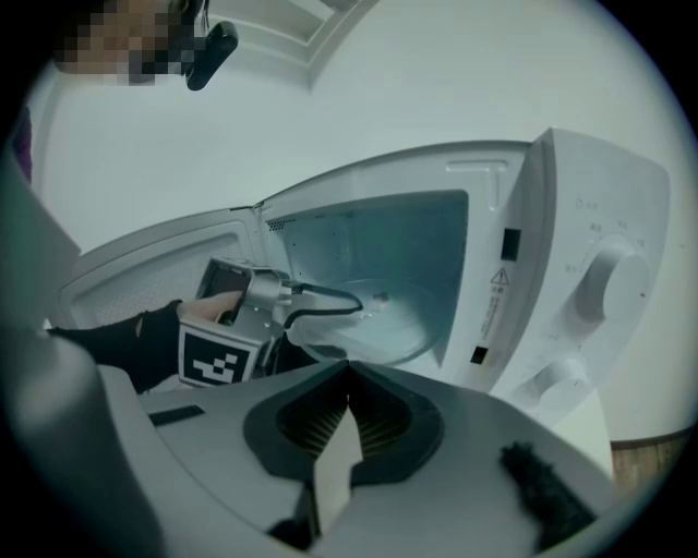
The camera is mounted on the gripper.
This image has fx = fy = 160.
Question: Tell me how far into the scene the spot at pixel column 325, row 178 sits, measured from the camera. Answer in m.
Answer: 0.149

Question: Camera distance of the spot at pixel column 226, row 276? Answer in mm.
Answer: 157

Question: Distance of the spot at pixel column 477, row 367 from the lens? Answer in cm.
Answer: 12.7

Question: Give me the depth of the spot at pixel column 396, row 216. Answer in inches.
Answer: 14.6

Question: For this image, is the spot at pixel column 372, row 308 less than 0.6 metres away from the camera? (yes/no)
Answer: yes

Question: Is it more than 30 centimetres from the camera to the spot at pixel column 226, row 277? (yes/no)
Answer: no

